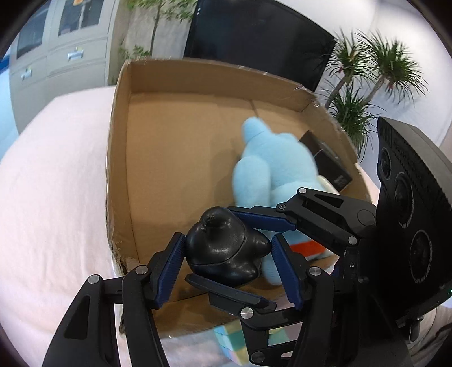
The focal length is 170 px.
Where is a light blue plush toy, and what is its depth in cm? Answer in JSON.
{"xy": [271, 169], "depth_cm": 18.9}
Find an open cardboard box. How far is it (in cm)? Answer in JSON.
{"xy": [118, 141], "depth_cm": 16.9}
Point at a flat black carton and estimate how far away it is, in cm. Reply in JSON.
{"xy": [327, 158], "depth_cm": 25.6}
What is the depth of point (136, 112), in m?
0.24
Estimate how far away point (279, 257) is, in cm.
9.8
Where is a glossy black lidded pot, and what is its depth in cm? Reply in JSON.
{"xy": [223, 248], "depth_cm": 10.2}
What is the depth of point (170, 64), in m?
0.23
